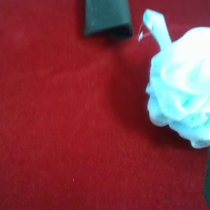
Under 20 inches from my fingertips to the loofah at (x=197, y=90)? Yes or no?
yes

